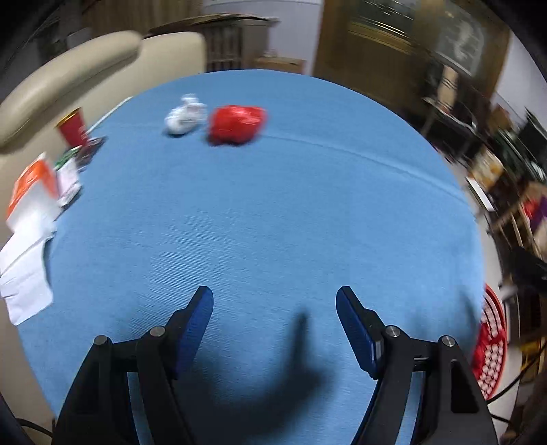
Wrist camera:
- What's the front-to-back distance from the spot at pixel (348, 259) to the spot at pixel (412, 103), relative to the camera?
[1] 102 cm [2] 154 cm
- [2] 154 cm
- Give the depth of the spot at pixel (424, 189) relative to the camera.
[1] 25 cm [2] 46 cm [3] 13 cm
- [1] 25 cm
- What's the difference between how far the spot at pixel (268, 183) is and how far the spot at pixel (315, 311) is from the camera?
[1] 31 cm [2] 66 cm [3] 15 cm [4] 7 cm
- [4] 7 cm
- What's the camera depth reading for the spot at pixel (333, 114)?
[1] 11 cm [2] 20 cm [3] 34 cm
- [3] 34 cm
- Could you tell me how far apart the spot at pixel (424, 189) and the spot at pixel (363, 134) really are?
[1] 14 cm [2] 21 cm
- [1] 14 cm
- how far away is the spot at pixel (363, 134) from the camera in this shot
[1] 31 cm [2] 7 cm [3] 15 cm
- [1] 31 cm
